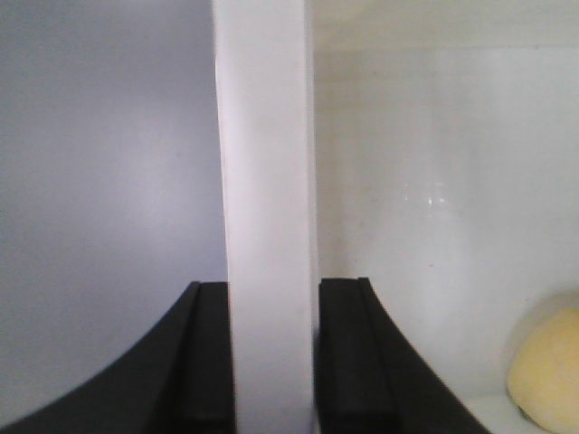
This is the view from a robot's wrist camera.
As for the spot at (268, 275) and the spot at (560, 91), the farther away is the spot at (560, 91).
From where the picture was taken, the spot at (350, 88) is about 31 centimeters away.
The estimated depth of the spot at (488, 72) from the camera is 31 centimeters.
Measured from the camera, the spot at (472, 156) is 31 centimeters away.
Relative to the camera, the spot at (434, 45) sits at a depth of 31 centimeters.
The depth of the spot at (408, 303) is 31 centimeters.
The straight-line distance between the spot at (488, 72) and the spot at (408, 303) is 17 centimeters.
